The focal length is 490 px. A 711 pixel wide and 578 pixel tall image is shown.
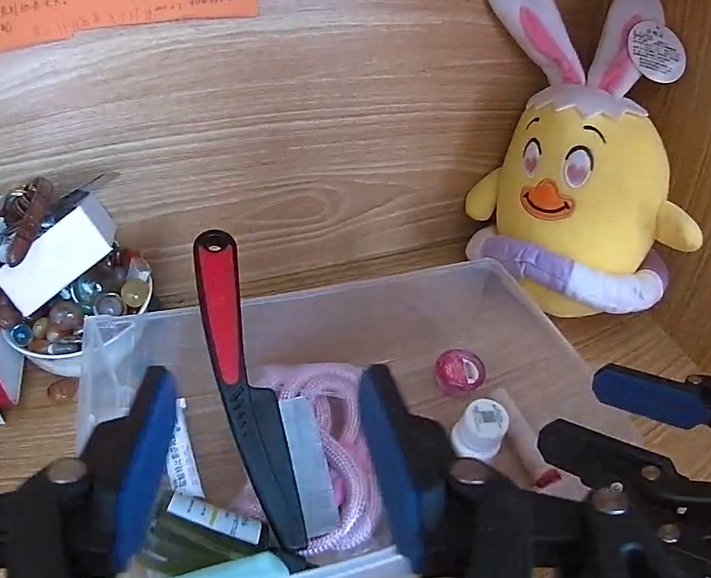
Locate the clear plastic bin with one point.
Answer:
[427, 318]

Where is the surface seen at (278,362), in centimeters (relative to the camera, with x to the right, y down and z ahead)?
(-4.8, 4.6, 30.2)

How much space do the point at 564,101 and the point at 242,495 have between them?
342 millimetres

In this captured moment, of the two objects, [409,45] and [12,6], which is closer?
[12,6]

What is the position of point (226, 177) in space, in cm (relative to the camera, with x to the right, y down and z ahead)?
(-9.3, -8.1, 33.9)

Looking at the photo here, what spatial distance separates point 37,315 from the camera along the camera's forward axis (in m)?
0.25

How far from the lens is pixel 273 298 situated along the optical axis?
27.0 cm

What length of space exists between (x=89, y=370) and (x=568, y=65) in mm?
395

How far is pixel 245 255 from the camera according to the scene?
1.254ft

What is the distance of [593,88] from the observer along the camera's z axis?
0.33 m

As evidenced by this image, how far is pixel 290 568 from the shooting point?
184mm

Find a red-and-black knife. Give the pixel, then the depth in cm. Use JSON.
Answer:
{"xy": [242, 386], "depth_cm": 23.0}

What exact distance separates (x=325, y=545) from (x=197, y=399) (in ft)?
0.43

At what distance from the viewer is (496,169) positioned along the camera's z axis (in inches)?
16.84

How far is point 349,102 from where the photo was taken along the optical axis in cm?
34.3

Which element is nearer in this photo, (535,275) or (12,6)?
(12,6)

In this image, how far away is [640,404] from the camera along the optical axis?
0.604 feet

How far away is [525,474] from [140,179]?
0.32 meters

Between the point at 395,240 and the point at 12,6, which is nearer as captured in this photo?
the point at 12,6
